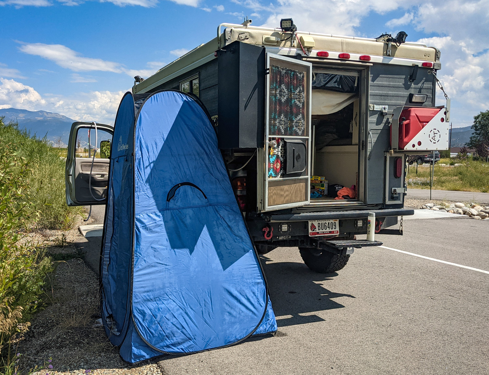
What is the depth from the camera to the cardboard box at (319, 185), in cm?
639.5
